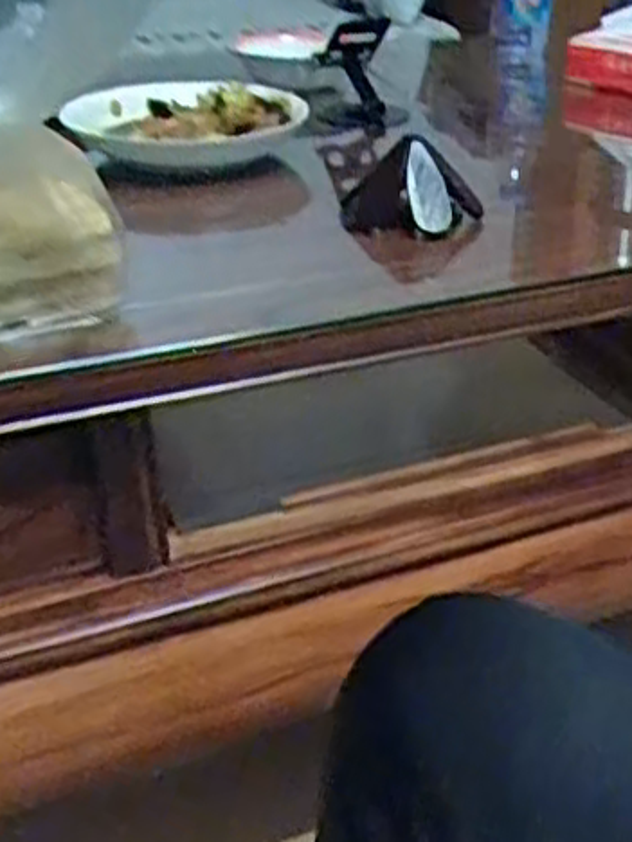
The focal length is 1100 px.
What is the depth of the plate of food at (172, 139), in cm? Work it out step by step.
Opposite edges: (57, 120), (310, 112)
Physical size ≈ 21.4 cm
Size in pixels = √((310 - 57)² + (120 - 112)²) = 253 px
Depth = focal length × physical size / size in pixels = 1100 × 21.4 / 253 = 93.0 cm
